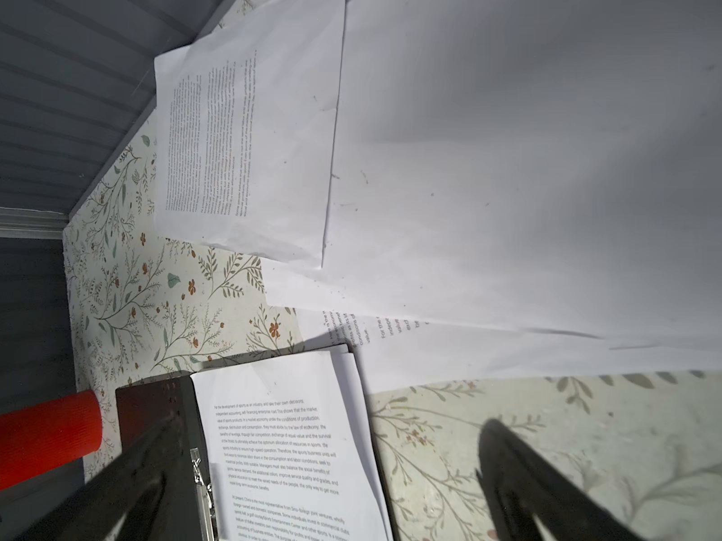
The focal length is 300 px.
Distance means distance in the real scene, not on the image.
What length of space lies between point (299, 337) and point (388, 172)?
142 mm

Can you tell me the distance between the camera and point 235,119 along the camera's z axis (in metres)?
0.29

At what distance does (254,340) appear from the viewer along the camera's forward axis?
0.929 ft

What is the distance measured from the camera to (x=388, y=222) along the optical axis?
0.20 metres

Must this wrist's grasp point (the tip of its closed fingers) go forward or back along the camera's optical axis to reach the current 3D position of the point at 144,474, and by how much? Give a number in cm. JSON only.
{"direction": "back", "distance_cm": 2.5}

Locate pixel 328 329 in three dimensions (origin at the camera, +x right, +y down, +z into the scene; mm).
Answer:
(-27, 43, 236)

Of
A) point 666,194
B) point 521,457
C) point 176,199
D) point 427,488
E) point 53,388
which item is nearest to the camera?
point 521,457

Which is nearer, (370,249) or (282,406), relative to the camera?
(370,249)

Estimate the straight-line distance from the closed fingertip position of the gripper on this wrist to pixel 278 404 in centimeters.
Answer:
18.4

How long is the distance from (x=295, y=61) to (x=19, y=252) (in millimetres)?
780

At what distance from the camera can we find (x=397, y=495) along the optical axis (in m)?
0.21

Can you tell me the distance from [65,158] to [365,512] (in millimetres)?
679

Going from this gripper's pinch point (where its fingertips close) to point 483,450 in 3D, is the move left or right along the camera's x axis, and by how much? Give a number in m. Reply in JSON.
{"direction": "right", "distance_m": 0.048}

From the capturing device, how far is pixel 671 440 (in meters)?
0.14

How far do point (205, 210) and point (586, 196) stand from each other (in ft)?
1.06

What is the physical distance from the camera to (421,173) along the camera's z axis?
0.19m

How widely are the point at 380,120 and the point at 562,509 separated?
198mm

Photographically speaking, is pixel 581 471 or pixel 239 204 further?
pixel 239 204

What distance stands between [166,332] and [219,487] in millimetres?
184

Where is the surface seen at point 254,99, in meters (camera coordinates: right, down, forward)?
(-0.100, -0.149, 0.272)

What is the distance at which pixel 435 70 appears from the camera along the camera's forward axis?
0.19 meters

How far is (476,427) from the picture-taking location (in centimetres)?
18.3

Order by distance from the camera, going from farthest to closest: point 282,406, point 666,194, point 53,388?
point 53,388 → point 282,406 → point 666,194

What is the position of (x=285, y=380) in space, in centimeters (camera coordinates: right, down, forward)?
(-6.4, 8.6, 25.1)

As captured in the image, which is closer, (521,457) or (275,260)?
(521,457)

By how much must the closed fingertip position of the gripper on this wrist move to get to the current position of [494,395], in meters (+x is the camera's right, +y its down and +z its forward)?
(0.083, 0.016, 0.083)

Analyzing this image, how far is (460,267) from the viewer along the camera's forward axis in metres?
0.18
